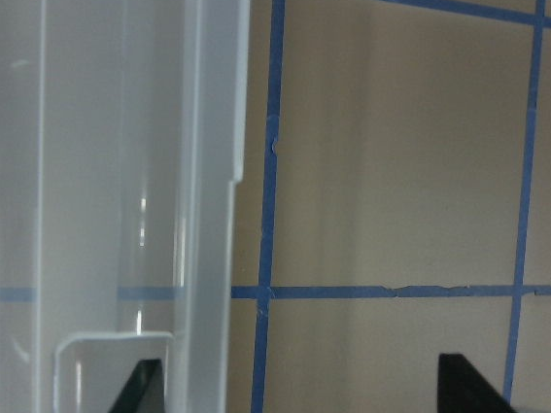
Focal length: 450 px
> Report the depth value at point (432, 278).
39.1 centimeters
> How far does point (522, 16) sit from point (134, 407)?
42.6 centimeters
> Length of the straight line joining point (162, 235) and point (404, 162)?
20.3 centimeters
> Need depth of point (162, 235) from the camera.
33.1 centimeters
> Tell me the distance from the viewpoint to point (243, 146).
33.9 centimeters
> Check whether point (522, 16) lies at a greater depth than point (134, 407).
yes
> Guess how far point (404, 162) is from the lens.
37.3 centimeters
